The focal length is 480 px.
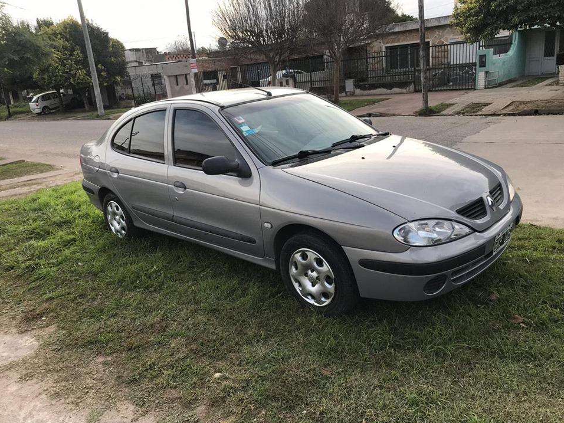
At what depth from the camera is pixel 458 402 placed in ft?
8.38

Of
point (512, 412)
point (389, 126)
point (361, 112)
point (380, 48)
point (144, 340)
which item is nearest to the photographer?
point (512, 412)

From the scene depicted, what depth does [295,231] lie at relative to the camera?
3496mm

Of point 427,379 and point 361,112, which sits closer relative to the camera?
point 427,379

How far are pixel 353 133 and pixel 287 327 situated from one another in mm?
1960

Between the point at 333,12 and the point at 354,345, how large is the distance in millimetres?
17733

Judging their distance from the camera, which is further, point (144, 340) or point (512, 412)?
point (144, 340)

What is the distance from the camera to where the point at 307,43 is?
20865 millimetres

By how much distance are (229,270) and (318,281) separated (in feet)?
4.13

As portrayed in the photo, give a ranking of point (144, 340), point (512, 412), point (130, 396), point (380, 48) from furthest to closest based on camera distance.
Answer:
point (380, 48), point (144, 340), point (130, 396), point (512, 412)

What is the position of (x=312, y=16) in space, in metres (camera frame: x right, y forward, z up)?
(1.21, 18.98, 7.78)

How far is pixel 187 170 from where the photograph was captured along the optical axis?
4.20m

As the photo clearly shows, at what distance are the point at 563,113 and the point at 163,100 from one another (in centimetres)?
1136

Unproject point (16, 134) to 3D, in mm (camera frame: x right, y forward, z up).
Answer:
(-12367, 22127, 3569)

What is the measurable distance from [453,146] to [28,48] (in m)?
20.3

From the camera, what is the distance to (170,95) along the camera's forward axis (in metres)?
28.2

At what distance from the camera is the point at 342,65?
85.5 ft

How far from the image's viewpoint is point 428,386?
8.83 feet

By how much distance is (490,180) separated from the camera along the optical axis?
3563mm

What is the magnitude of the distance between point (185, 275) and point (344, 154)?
1.83 metres

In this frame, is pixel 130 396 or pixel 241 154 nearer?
pixel 130 396

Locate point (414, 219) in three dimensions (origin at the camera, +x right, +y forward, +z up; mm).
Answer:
(826, 2970, -48)

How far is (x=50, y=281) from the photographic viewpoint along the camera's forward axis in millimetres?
4626
